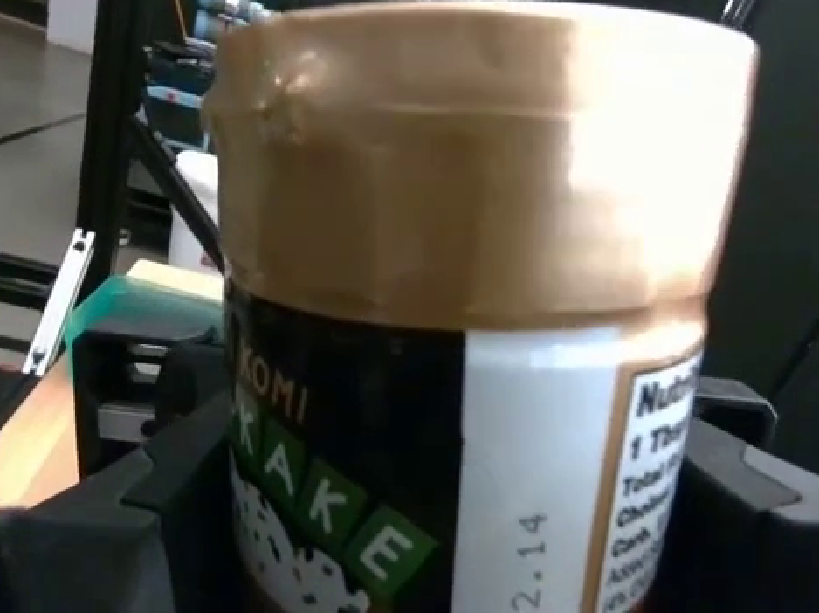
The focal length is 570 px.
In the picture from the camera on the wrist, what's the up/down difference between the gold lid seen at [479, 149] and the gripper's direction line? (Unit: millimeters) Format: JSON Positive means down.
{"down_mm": -51}

